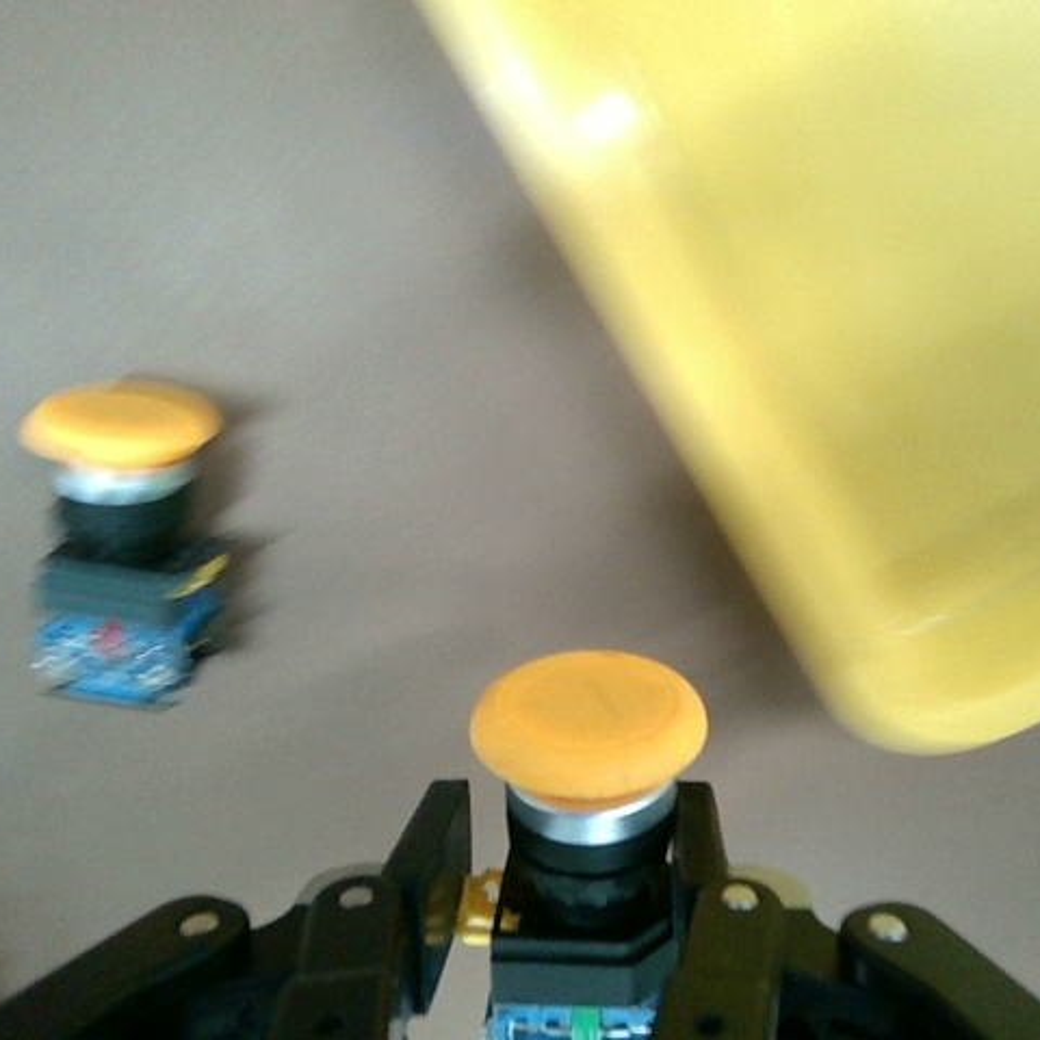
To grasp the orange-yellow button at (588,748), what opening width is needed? It measures about 4.0 centimetres.
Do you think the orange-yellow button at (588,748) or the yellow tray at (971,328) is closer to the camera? The orange-yellow button is the nearer one.
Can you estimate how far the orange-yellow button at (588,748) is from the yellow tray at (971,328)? About 15.5 centimetres apart.
